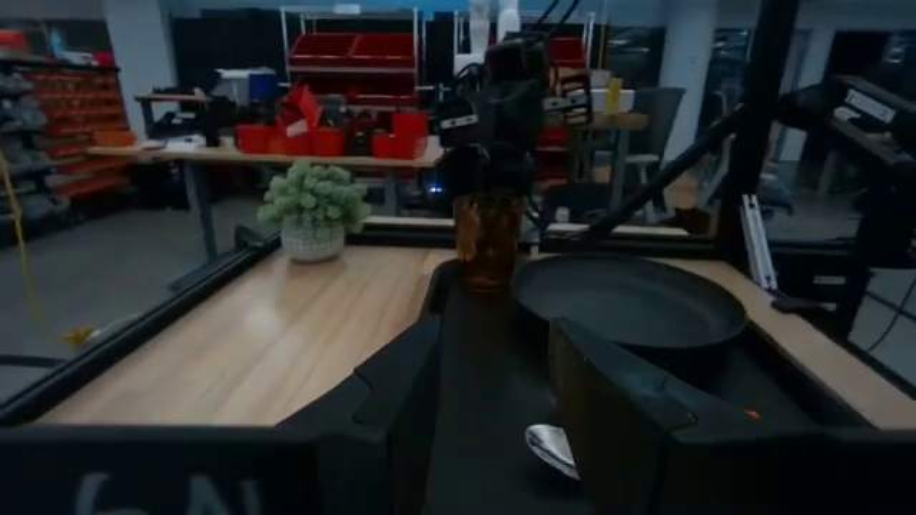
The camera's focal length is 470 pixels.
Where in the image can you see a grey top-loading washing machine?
I can't spot any grey top-loading washing machine.

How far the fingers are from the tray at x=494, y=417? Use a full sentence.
The gap between the jaw tips and the tray at x=494, y=417 is about 28.8 cm.

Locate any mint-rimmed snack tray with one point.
I don't see the mint-rimmed snack tray anywhere in the frame.

